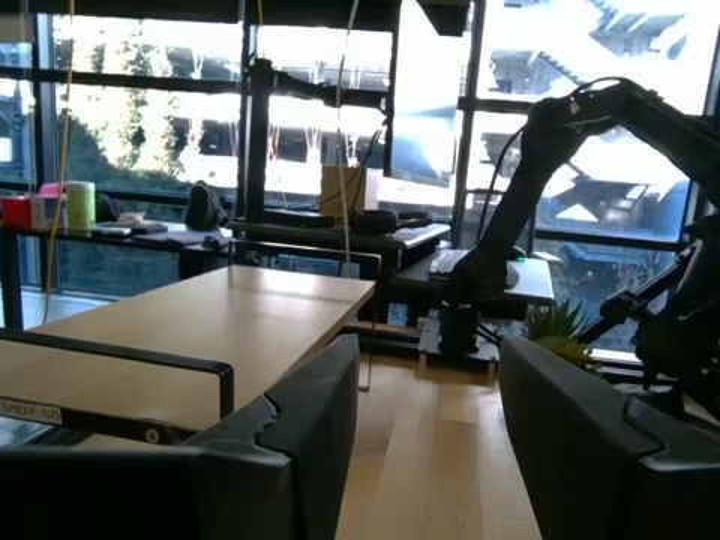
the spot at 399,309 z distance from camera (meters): 1.1
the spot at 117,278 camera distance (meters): 3.1
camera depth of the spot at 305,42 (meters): 2.8
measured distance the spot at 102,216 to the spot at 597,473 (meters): 2.7
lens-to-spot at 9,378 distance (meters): 0.3
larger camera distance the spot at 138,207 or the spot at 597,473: spot at 138,207
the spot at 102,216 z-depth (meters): 2.4
